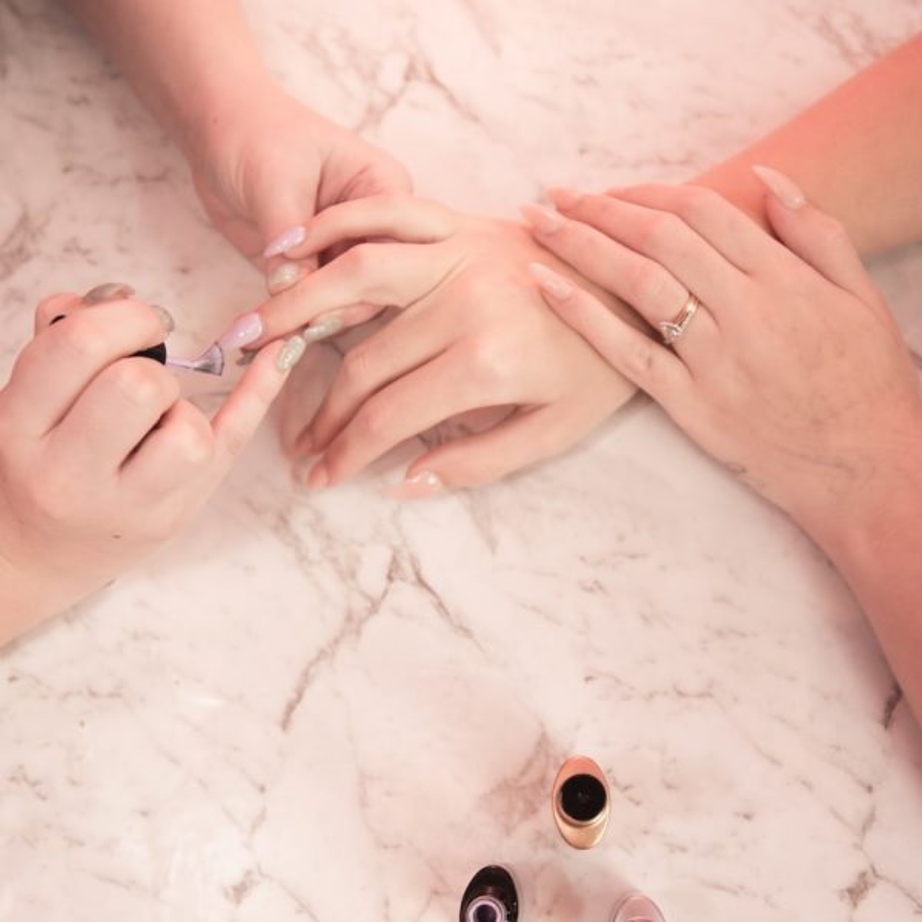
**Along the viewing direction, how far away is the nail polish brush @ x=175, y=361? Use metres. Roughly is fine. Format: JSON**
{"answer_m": 0.56}

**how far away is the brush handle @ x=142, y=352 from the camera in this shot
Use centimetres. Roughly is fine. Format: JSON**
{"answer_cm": 52}

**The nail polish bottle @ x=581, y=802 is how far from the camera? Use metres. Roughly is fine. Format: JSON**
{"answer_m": 0.54}

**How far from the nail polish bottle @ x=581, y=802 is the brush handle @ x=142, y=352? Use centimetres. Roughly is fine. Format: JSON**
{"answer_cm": 22}

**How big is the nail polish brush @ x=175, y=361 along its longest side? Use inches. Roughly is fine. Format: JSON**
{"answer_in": 3}

